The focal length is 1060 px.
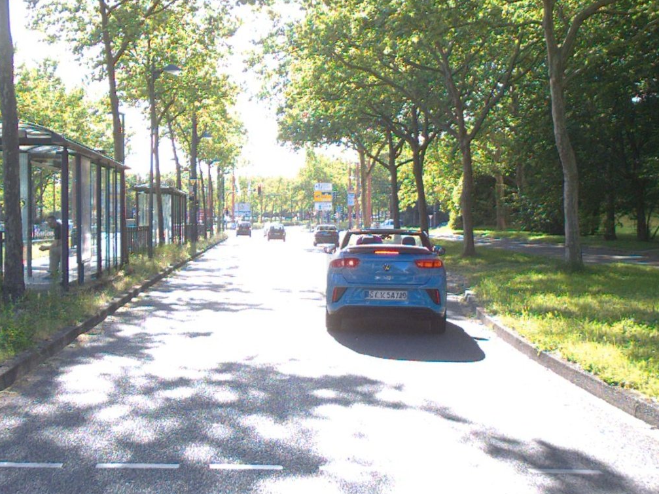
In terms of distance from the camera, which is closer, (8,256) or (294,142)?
(8,256)

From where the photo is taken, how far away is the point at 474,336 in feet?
49.3

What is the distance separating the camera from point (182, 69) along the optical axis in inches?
1532

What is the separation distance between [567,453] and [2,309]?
8.72m

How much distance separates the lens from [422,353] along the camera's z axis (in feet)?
41.9

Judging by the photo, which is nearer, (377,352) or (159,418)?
(159,418)

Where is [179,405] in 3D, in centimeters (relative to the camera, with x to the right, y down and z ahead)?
(-125, 126, 882)

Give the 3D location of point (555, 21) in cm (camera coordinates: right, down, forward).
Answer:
(759, -724, 3599)

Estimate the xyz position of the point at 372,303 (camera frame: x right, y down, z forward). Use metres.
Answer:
(0.58, 0.75, 14.64)

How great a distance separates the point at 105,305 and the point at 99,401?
794 cm

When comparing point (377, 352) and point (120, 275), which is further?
point (120, 275)

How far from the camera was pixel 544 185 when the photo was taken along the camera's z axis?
59811 mm

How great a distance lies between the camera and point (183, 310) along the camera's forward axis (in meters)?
18.2

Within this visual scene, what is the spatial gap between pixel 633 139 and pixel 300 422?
44.6 metres

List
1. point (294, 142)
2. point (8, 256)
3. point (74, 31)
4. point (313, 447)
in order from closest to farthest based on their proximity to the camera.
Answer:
point (313, 447) → point (8, 256) → point (74, 31) → point (294, 142)

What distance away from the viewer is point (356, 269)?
1472 centimetres

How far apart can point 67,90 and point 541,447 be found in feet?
238

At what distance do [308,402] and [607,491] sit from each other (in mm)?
3231

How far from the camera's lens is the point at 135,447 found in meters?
7.07

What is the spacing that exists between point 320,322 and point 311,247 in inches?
1921

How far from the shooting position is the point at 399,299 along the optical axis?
14.5 meters

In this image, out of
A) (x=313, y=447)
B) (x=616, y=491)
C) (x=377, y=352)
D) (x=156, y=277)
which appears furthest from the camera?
(x=156, y=277)

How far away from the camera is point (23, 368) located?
33.3 feet
